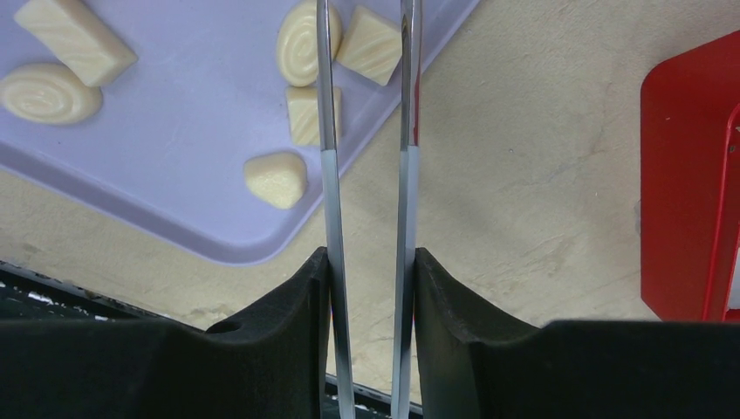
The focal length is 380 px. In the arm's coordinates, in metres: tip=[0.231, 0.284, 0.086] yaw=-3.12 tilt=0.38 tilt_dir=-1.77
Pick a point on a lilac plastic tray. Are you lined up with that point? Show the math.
Lilac plastic tray: pixel (147, 161)
Going straight down, the gripper lands at: (362, 175)
Gap right in the picture ≈ -0.112 m
Gap up in the picture ≈ 0.014 m
Picture right, in the arm's axes = (cos(yaw), sin(yaw)) = (cos(-3.12), sin(-3.12)) = (-1.000, -0.022)
Picture up, in the arm's axes = (-sin(yaw), cos(yaw)) = (0.022, -1.000)
Move = gap right · picture right + gap up · picture up = -0.112 · (-1.000, -0.022) + 0.014 · (0.022, -1.000) = (0.112, -0.012) m
Goal = tip + move = (0.231, 0.284) + (0.112, -0.012) = (0.343, 0.272) m
Length of the move = √(0.112² + (-0.012)²) = 0.113 m
Lined up (within 0.02 m)? 0.113 ≥ 0.02, so no
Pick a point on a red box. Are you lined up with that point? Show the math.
Red box: pixel (689, 130)
Going straight down, the gripper lands at: (362, 175)
Gap right in the picture ≈ 0.156 m
Gap up in the picture ≈ 0.035 m
Picture right, in the arm's axes = (cos(yaw), sin(yaw)) = (cos(-3.12), sin(-3.12)) = (-1.000, -0.022)
Picture up, in the arm's axes = (-sin(yaw), cos(yaw)) = (0.022, -1.000)
Move = gap right · picture right + gap up · picture up = 0.156 · (-1.000, -0.022) + 0.035 · (0.022, -1.000) = (-0.155, -0.038) m
Goal = tip + move = (0.231, 0.284) + (-0.155, -0.038) = (0.076, 0.246) m
Length of the move = √((-0.155)² + (-0.038)²) = 0.160 m
Lined up (within 0.02 m)? 0.160 ≥ 0.02, so no
